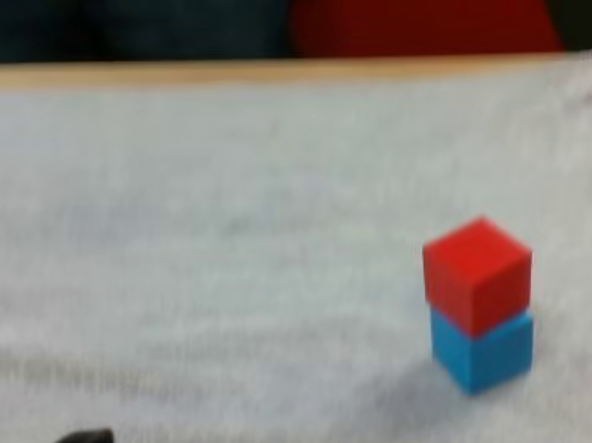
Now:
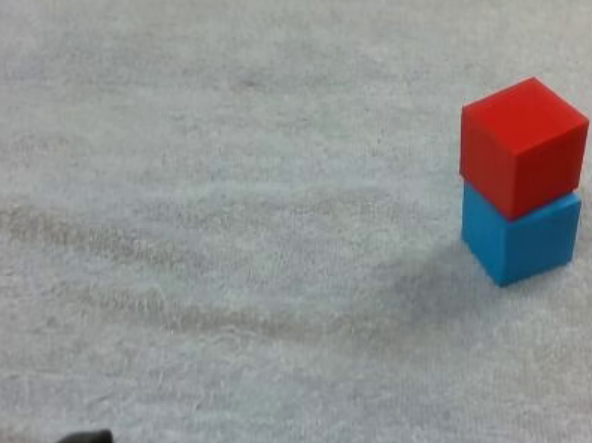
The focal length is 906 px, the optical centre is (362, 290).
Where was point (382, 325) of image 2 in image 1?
[366, 440]
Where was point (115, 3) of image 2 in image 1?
[110, 165]
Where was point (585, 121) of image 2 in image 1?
[528, 252]
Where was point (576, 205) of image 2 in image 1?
[529, 321]
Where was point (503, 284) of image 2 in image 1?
[471, 395]
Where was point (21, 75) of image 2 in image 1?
[29, 235]
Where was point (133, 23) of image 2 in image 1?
[127, 181]
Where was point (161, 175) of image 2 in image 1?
[160, 317]
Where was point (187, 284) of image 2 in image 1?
[188, 414]
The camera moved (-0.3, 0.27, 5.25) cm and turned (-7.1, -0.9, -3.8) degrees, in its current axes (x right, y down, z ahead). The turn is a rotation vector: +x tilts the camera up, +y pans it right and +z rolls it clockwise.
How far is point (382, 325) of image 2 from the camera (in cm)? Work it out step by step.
In image 1: (366, 440)
Lens distortion: small
With the camera's turn undone = (366, 440) rotated by (7.1, 0.9, 3.8) degrees = (374, 327)
Shift in x = 374 - 382 = -8 px, too small to triangulate
Depth by eye ≈ 41.0 cm
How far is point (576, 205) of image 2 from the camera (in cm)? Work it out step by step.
In image 1: (529, 321)
Lens distortion: small
With the camera's turn undone = (529, 321) rotated by (7.1, 0.9, 3.8) degrees = (546, 220)
Shift in x = 546 - 576 = -30 px
Pixels from centre = 546 - 362 = 184 px
Depth = (focal length * move right - pixels from centre * move ahead) / shift = (906 * (-0.3) - 184 * 5.25) / (-30) = (-271.8 - 966) / (-30) = -1237.8 / (-30) = 41.3 cm
